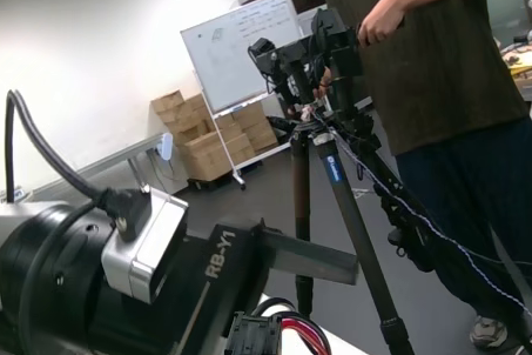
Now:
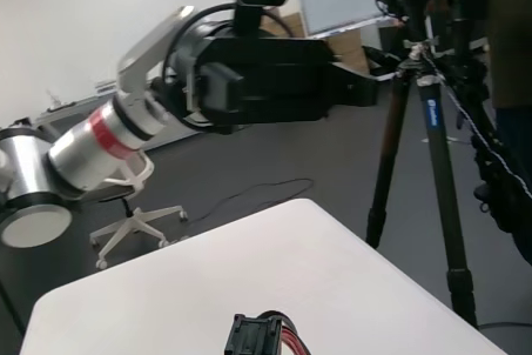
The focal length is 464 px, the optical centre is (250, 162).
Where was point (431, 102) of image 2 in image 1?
[330, 159]
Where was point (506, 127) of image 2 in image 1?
[406, 171]
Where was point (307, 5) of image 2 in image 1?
[206, 85]
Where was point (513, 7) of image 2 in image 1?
[387, 63]
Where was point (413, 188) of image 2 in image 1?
[338, 245]
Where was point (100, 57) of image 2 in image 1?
[0, 164]
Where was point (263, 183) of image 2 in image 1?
hidden
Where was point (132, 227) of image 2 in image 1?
hidden
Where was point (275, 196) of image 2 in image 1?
hidden
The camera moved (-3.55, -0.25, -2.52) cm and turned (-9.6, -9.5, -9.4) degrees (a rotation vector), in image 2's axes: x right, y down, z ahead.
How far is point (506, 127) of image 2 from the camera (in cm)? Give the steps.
In image 1: (406, 171)
Lens distortion: small
Without the rotation = (406, 171) rotated by (9.6, 9.5, 9.4) degrees = (501, 125)
Shift in x = 501 − 506 = -5 px, too small to triangulate
Depth ≈ 146.0 cm
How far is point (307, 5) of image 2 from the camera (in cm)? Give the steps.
In image 1: (206, 85)
Lens distortion: small
Without the rotation = (206, 85) rotated by (9.6, 9.5, 9.4) degrees = (303, 2)
Shift in x = 303 − 307 = -4 px, too small to triangulate
Depth ≈ 430.1 cm
